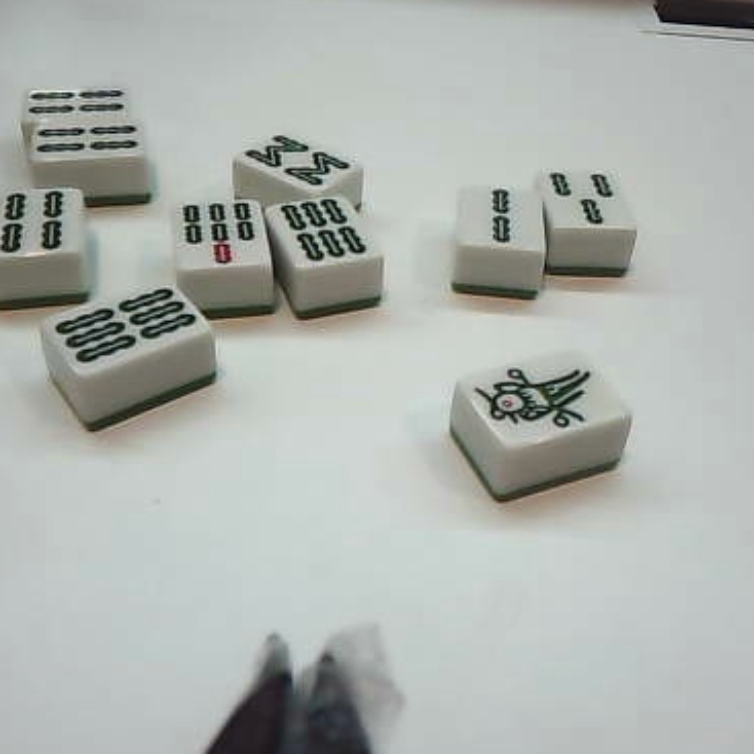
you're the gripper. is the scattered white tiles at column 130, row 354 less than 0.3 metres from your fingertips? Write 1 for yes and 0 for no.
1
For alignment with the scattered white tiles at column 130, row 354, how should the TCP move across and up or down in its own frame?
left by 0.069 metres, down by 0.063 metres
